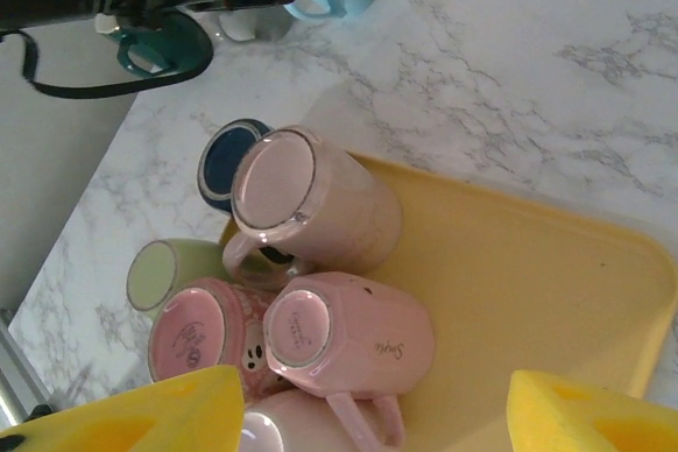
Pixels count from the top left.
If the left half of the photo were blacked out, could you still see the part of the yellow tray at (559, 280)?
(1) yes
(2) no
1
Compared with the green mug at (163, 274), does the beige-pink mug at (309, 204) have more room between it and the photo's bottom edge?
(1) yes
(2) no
1
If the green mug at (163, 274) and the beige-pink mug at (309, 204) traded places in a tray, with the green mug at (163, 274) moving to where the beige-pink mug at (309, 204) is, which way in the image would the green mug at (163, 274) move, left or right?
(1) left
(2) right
2
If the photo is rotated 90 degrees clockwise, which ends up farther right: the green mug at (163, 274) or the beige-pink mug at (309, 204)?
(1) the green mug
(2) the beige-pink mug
2
